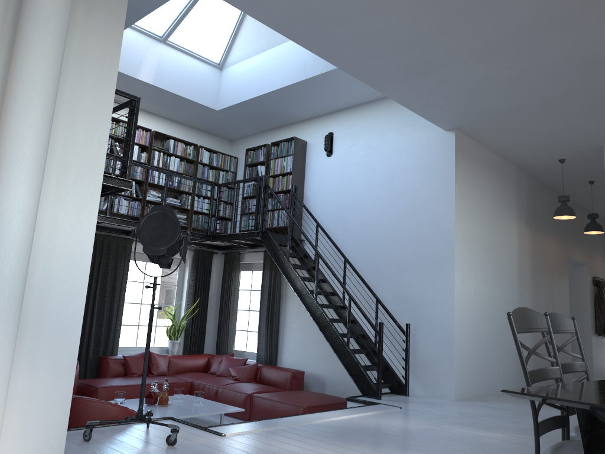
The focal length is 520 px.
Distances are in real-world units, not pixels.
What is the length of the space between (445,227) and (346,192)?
5.69 feet

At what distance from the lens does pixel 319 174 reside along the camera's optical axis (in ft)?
26.9

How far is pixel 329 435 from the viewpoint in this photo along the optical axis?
3.88 m

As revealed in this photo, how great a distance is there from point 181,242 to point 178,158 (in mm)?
5196

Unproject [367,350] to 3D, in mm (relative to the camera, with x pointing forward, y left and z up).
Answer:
(6459, -806, -1786)

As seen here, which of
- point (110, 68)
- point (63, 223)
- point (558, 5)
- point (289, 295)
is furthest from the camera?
point (289, 295)

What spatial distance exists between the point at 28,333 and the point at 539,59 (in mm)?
4662

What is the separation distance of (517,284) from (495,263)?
31.6 inches

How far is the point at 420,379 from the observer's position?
637 cm

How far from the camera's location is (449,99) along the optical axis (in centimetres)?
584

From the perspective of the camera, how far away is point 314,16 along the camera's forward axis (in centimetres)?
438

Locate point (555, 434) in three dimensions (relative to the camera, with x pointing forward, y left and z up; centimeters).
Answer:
(446, -216, -194)

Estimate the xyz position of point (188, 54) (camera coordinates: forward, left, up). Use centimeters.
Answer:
(815, 177, 235)

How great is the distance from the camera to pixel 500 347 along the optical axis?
7072 millimetres

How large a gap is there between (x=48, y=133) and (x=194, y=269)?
6.44 metres

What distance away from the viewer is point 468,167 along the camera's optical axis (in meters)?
6.87

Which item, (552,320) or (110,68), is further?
(110,68)

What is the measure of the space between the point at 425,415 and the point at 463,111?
11.1ft

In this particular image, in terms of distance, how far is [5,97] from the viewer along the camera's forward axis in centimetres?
267

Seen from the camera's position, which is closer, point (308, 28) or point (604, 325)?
point (308, 28)

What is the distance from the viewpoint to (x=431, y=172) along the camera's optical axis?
682 cm

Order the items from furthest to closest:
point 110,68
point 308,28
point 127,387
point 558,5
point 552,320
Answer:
1. point 127,387
2. point 308,28
3. point 558,5
4. point 110,68
5. point 552,320

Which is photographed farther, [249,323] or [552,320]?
[249,323]
